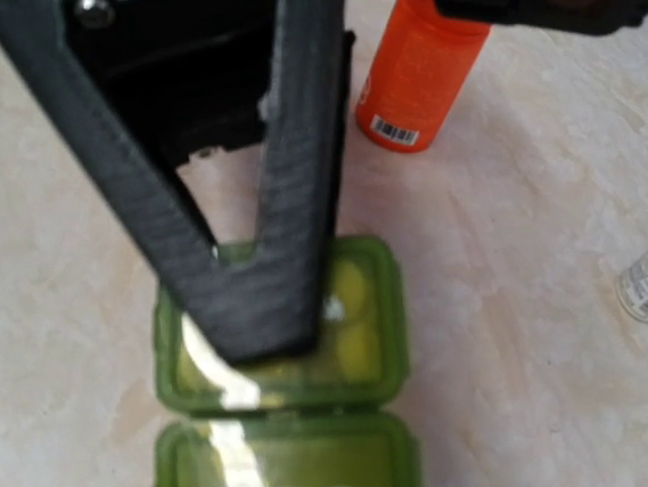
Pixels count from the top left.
1. Can you tell how far the surface at (164, 264) is from the camera?
A) 48 millimetres
B) 27 millimetres
C) 88 millimetres
D) 159 millimetres
C
2. Estimate depth: the surface at (51, 135).
A) 423 millimetres
B) 200 millimetres
C) 291 millimetres
D) 138 millimetres
C
3. Where along the depth axis is the surface at (541, 92), counting from the camera?
A) 431 millimetres
B) 1848 millimetres
C) 893 millimetres
A
4. The surface at (609, 341) and the surface at (541, 92): distance?
A) 403 millimetres
B) 215 millimetres
B
5. Which one is farther, camera-wise: the surface at (647, 143) or the surface at (306, 64)?
A) the surface at (647, 143)
B) the surface at (306, 64)
A
6. Can you measure the surface at (306, 64) to the surface at (164, 264)?
A) 9 millimetres
B) 38 millimetres
C) 19 millimetres
D) 79 millimetres
B
7. What is the Euclidean distance between the surface at (298, 86) and the surface at (647, 143)?
A) 866 millimetres
B) 438 millimetres
B
8. How far into the scene is the surface at (609, 341), counting from the camera?
A) 302 millimetres
B) 482 millimetres
A
